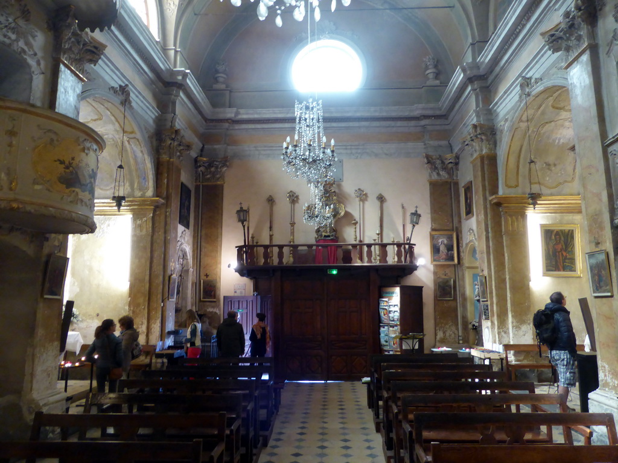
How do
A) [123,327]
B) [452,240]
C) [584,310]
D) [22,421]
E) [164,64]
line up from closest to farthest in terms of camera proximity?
[22,421] → [123,327] → [584,310] → [164,64] → [452,240]

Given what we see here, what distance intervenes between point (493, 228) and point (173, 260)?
7972 mm

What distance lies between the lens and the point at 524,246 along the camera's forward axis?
37.7 ft

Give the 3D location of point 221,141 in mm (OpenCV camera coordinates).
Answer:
(-2841, -2900, 15719)

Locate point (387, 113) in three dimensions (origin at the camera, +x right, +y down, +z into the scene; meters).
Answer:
(2.51, -3.78, 15.48)

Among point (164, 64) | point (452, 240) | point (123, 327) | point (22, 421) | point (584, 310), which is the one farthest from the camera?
point (452, 240)

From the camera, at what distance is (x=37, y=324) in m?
6.62

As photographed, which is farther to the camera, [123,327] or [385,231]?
[385,231]

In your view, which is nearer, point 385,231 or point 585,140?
point 585,140

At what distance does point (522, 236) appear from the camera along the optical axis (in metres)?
11.6

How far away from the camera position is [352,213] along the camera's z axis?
50.2 ft

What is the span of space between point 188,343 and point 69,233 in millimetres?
4943

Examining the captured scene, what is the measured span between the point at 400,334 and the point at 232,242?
5893mm

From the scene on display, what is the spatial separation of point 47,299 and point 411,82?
510 inches

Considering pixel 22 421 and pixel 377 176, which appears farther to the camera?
pixel 377 176

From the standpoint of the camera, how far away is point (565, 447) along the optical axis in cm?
328

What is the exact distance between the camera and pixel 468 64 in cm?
1219

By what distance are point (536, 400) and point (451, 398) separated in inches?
35.3

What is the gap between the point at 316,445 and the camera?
6.77 meters

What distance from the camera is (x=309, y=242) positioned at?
50.0 ft

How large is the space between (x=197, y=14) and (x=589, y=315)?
41.1 feet

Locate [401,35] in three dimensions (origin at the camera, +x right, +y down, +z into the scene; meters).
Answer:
(3.04, -6.50, 16.06)

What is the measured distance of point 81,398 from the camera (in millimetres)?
9055
